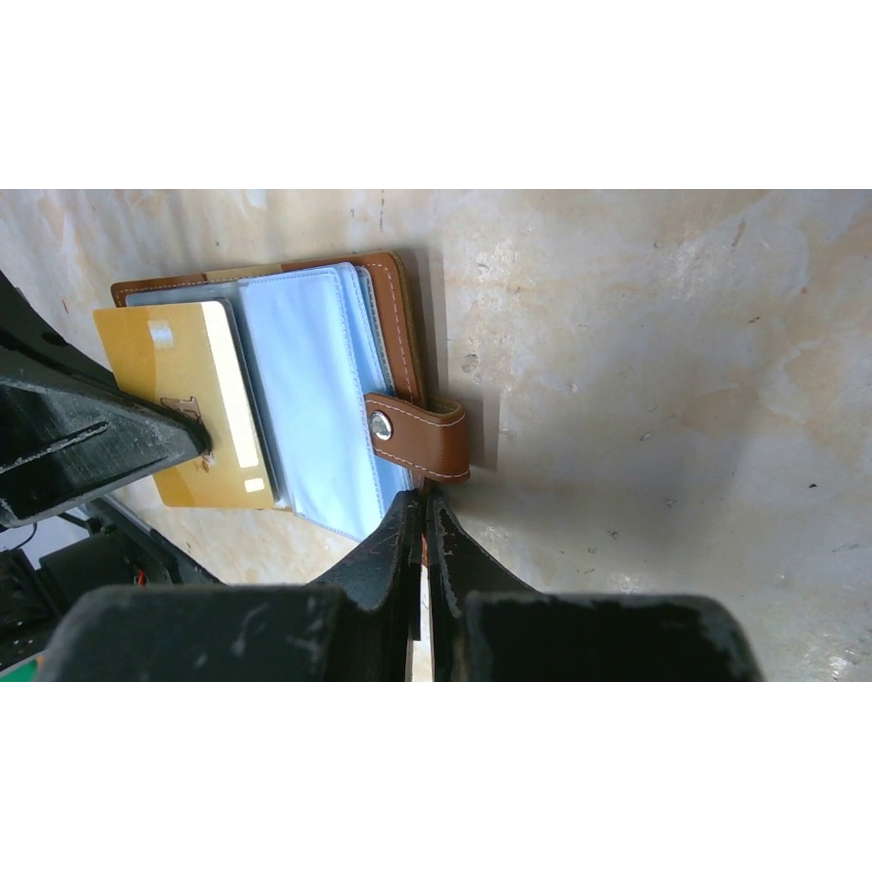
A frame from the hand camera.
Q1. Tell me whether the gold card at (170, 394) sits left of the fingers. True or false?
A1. true

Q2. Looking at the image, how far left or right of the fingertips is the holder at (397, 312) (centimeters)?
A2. left: 0.6 cm

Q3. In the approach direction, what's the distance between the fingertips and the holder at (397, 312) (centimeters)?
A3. 2.3 cm

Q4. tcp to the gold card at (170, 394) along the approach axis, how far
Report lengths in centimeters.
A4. 4.5 cm

